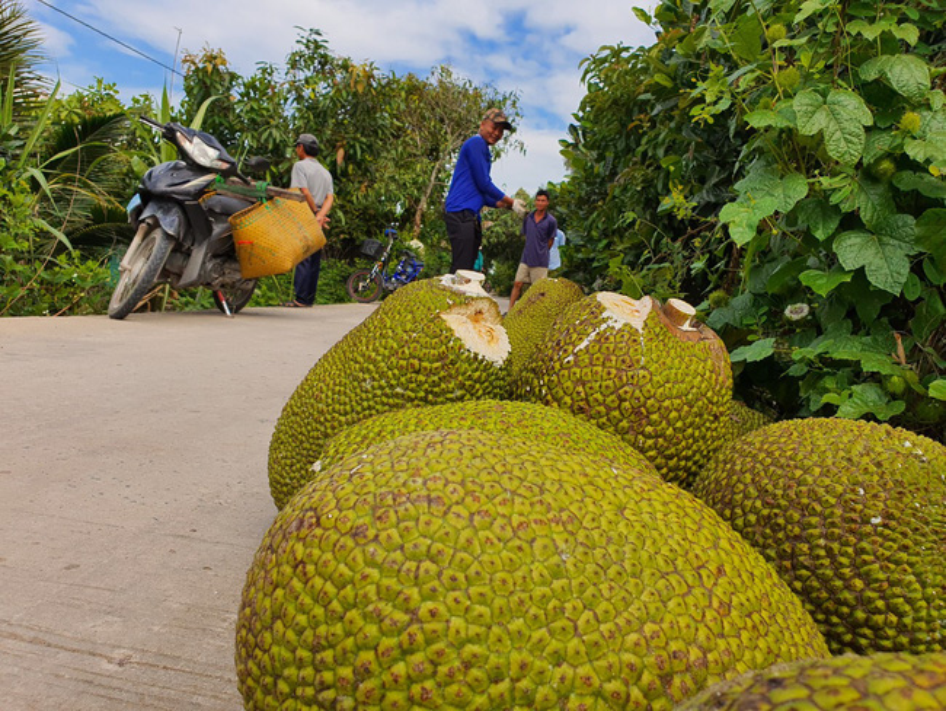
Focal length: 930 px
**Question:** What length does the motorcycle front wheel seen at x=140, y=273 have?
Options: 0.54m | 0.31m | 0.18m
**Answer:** 0.54m

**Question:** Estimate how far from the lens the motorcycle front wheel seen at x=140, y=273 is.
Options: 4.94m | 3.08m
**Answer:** 4.94m

